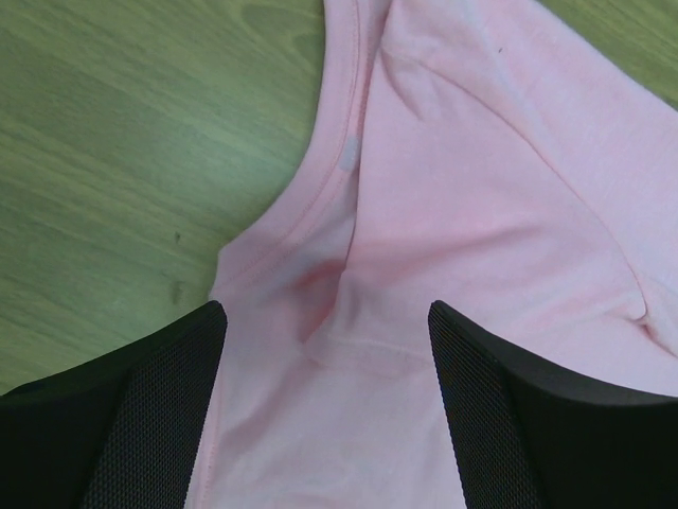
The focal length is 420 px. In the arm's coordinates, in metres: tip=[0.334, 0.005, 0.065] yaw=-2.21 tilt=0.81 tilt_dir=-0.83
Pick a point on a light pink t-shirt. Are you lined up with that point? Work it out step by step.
Light pink t-shirt: at (488, 170)
Where the gripper would land, going straight down: (308, 283)
Offset right in the picture: about 0.094 m
Offset up in the picture: about 0.056 m
Picture right, in the arm's axes = (cos(yaw), sin(yaw)) = (cos(-2.21), sin(-2.21)) = (-0.597, -0.803)
Picture up, in the arm's axes = (-sin(yaw), cos(yaw)) = (0.803, -0.597)
Move = offset right * picture right + offset up * picture up = 0.094 * (-0.597, -0.803) + 0.056 * (0.803, -0.597) = (-0.011, -0.109) m
Goal = tip + move = (0.334, 0.005) + (-0.011, -0.109) = (0.323, -0.104) m
Length of the move = sqrt((-0.011)^2 + (-0.109)^2) = 0.110 m
Lined up (within 0.02 m)? 0.110 >= 0.02, so no
